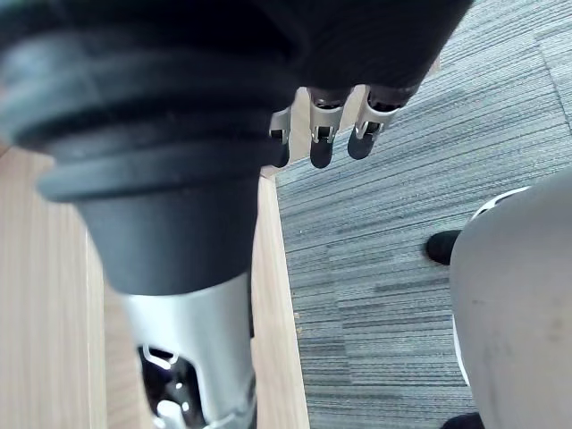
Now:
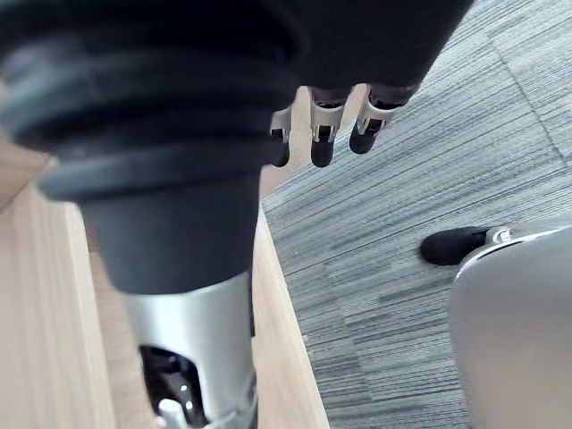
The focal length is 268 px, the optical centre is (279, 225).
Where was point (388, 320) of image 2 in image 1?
[380, 310]
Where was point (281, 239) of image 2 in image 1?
[288, 215]
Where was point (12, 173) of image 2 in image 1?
hidden
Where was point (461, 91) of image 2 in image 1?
[498, 91]
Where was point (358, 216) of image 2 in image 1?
[369, 204]
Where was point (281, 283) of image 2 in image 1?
[282, 259]
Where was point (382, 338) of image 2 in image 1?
[372, 326]
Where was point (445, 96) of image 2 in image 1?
[480, 94]
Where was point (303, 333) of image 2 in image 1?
[295, 311]
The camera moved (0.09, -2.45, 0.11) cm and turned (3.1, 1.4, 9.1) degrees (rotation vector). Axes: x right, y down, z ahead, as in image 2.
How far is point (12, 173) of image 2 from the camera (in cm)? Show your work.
Same point in image 1: hidden, so can't triangulate
Depth ≈ 30.9 cm
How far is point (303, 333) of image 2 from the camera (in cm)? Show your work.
Same point in image 1: (295, 311)
Lens distortion: small
Corrected for the turn = (295, 311) rotated by (-3.1, -1.4, -9.1) degrees = (303, 324)
Parallax in y = 324 - 333 = -9 px, too small to triangulate
Depth ≈ 65.9 cm
